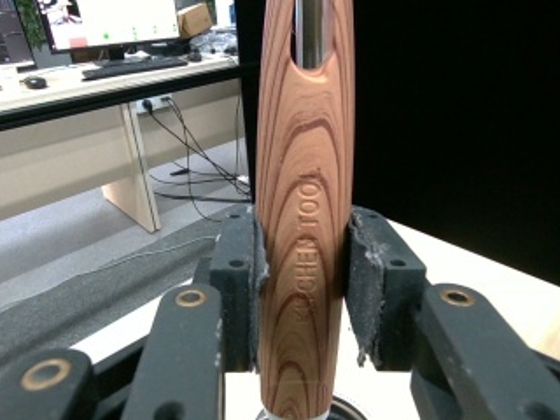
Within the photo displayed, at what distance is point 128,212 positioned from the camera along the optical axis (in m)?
2.069

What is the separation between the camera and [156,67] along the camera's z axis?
168.7 cm

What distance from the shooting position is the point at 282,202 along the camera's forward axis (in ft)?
0.296

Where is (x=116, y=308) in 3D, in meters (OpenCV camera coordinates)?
(-0.645, 0.390, 1.474)

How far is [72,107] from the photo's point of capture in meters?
0.999

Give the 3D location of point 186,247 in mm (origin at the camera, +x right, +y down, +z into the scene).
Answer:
(-454, 182, 1830)

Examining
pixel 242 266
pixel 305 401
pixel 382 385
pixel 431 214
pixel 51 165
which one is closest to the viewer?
pixel 242 266

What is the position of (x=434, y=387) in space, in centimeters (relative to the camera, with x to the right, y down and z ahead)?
(2.8, 3.2, 6.9)

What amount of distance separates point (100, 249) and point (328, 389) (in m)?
1.937

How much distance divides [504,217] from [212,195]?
183.6cm

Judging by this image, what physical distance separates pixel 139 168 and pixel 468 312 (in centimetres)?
182.9

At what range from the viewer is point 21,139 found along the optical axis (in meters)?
1.383

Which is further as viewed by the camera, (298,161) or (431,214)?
(431,214)

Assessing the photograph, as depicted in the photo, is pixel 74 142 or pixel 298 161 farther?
pixel 74 142

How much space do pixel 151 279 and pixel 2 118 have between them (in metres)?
0.910

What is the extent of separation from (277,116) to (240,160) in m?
2.323

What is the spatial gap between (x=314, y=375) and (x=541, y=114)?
59.8 centimetres

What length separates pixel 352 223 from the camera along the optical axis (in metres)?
0.098

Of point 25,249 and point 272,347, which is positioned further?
point 25,249

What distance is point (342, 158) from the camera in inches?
3.47

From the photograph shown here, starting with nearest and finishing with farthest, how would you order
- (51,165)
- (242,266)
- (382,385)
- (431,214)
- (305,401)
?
(242,266)
(305,401)
(382,385)
(431,214)
(51,165)

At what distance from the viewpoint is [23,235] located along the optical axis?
6.403 ft

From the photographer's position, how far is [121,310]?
1467mm
